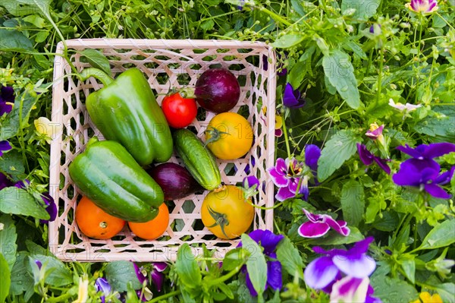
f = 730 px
I wonder which is bigger, the green cucumber or the green bell pepper @ <130, 115>.
Options: the green cucumber | the green bell pepper
Answer: the green bell pepper
Determine the length of the orange tomato @ <96, 220>.
Options: 10.0 cm | 4.9 cm
Answer: 4.9 cm
Looking at the picture, what's the actual width of the green bell pepper @ <130, 115>?
Options: 6.6 cm | 0.6 cm | 3.0 cm | 1.4 cm
Answer: 6.6 cm
How much is the width of the green cucumber?
Options: 0.9 cm | 2.9 cm | 1.6 cm | 5.3 cm
Answer: 2.9 cm
Is the breadth of the yellow tomato @ <227, 213> smaller than 10 cm?
Options: Yes | No
Answer: Yes
